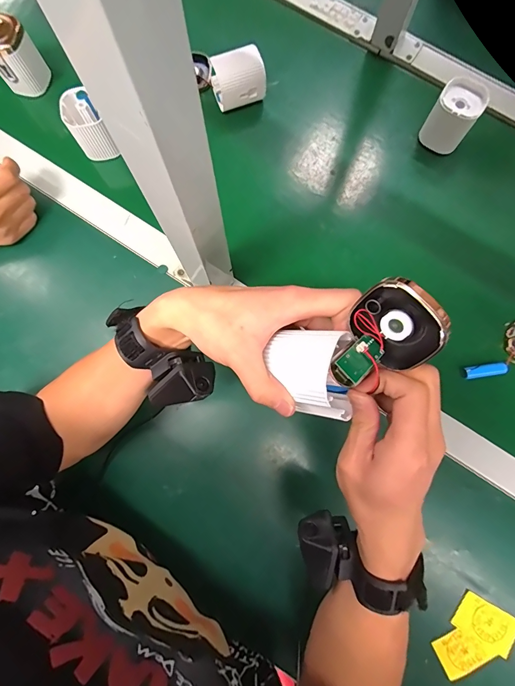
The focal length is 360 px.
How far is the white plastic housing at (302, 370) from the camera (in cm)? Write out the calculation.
Edges: (307, 330), (307, 414)
Physical size ≈ 5.6 cm
Apparent size = 414 - 330 = 84 px
Depth = focal length * physical size / apparent size = 360 * 5.6 / 84 = 24.0 cm
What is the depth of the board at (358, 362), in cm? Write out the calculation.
Edges: (335, 380), (376, 340)
Physical size ≈ 3.5 cm
Apparent size = sqrt((376 - 335)^2 + (380 - 340)^2) = 57 px
Depth = focal length * physical size / apparent size = 360 * 3.5 / 57 = 22.1 cm
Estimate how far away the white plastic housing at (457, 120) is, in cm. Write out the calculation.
Edges: (474, 80), (433, 152)
Physical size ≈ 10.7 cm
Apparent size = sqrt((474 - 433)^2 + (152 - 80)^2) = 83 px
Depth = focal length * physical size / apparent size = 360 * 10.7 / 83 = 46.4 cm
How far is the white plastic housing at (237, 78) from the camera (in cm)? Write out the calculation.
Edges: (230, 50), (247, 105)
Physical size ≈ 7.7 cm
Apparent size = sqrt((247 - 230)^2 + (105 - 50)^2) = 58 px
Depth = focal length * physical size / apparent size = 360 * 7.7 / 58 = 47.8 cm
